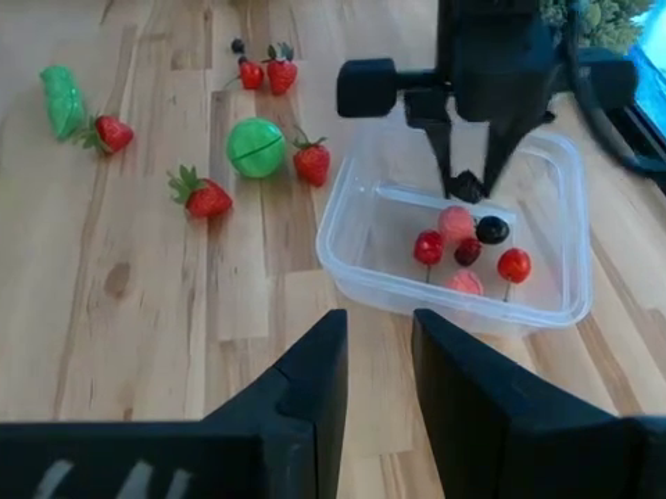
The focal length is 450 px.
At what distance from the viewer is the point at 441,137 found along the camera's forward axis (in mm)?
316

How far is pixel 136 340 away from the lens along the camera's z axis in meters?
0.31

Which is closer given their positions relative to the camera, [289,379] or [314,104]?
[289,379]

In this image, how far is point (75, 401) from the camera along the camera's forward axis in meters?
0.28

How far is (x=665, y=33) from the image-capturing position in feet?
7.22

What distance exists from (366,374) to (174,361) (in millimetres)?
129

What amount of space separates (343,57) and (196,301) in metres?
0.33

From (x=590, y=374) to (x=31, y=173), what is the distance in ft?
1.54

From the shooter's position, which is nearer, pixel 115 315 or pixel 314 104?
pixel 115 315

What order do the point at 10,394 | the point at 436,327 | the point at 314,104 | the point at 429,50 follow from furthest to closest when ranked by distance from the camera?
1. the point at 429,50
2. the point at 314,104
3. the point at 10,394
4. the point at 436,327

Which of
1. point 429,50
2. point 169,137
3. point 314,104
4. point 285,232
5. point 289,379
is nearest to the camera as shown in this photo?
point 289,379

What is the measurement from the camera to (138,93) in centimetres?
45.7

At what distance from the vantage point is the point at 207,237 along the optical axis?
14.15 inches

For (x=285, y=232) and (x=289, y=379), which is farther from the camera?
(x=285, y=232)

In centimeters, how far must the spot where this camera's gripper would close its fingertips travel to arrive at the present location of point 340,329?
2.0

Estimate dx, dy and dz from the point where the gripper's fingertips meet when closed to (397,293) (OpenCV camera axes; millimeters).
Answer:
(28, 8, 174)

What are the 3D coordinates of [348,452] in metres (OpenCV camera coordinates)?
(0.010, 0.123, 0.271)

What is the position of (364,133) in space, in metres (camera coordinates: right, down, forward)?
(0.024, -0.089, 0.349)

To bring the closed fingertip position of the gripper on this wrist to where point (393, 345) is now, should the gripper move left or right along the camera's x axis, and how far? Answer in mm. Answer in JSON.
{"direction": "right", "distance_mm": 29}

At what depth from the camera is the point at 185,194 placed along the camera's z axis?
362 millimetres

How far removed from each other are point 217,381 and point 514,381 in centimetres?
25.6

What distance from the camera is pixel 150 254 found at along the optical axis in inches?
13.72

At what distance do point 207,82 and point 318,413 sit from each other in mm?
472

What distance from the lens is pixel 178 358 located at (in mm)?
302

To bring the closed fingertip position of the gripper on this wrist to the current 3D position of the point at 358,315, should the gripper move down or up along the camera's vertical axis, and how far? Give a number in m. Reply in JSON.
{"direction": "down", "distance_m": 0.028}

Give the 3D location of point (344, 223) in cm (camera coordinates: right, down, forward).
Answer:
(0.9, -1.8, 32.7)

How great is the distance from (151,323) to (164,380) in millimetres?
44
